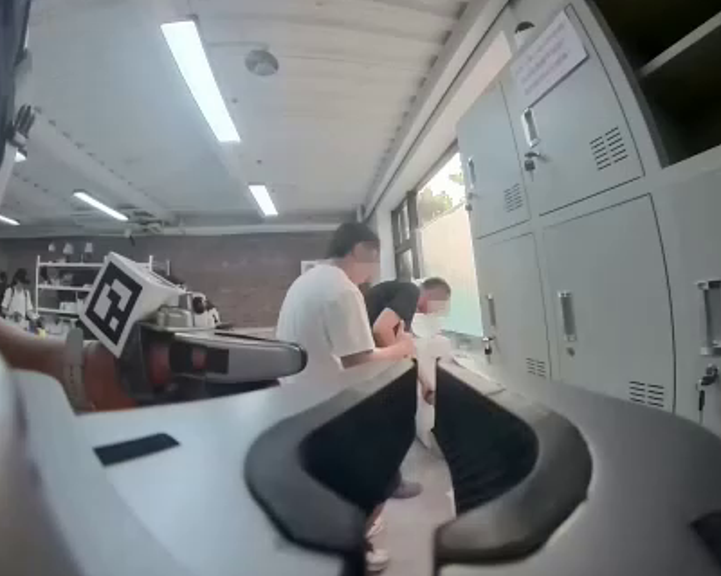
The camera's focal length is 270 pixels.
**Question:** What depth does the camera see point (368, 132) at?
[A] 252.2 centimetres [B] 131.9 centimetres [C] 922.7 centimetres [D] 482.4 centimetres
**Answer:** [A]

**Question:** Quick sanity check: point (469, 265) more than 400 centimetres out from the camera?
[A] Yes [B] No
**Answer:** [B]

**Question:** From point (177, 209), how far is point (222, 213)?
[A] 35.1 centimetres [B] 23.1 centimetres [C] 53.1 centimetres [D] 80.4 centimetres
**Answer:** [D]

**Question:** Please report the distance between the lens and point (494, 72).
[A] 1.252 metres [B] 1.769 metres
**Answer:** [A]

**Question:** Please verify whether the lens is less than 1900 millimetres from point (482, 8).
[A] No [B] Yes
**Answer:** [B]

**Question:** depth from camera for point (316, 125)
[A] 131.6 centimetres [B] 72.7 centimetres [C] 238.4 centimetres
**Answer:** [C]

